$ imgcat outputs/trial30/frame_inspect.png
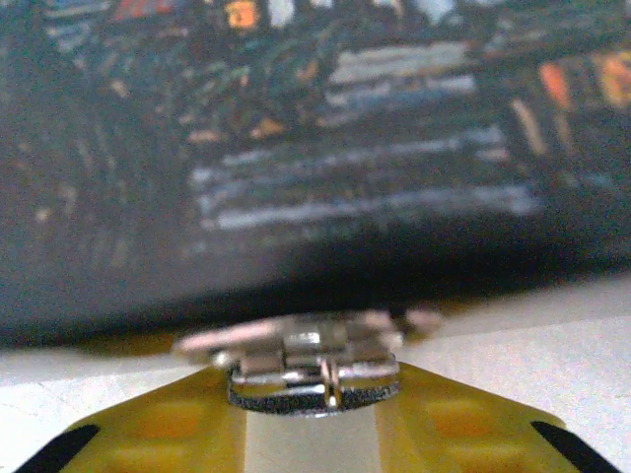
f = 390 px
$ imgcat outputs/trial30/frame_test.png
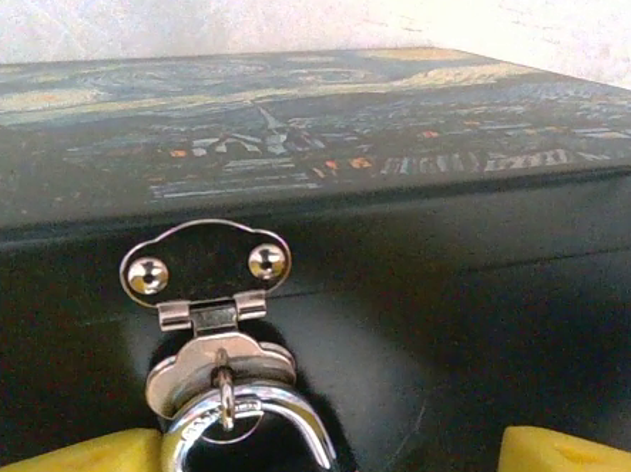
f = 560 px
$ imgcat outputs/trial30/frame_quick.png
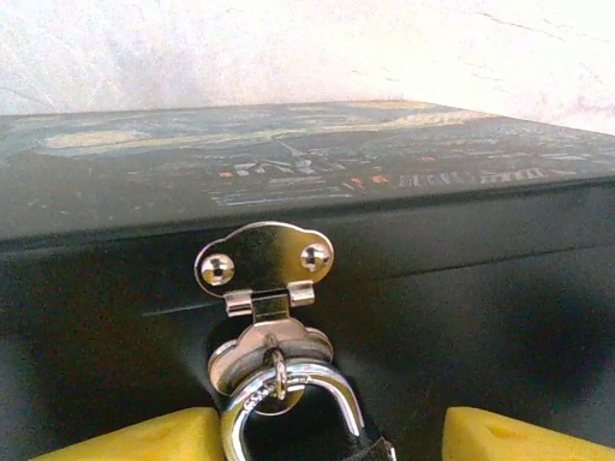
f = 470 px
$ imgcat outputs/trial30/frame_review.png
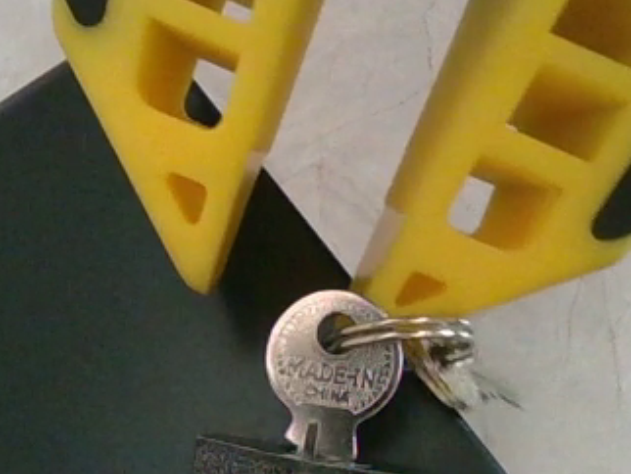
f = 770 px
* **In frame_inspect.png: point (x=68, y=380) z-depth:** 11.1 cm
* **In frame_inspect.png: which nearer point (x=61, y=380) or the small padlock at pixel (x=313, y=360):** The small padlock at pixel (x=313, y=360)
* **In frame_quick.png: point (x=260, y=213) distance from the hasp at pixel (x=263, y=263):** 0.8 cm
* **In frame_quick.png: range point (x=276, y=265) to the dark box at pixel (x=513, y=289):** 5.3 cm
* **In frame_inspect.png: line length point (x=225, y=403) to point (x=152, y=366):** 4.7 cm
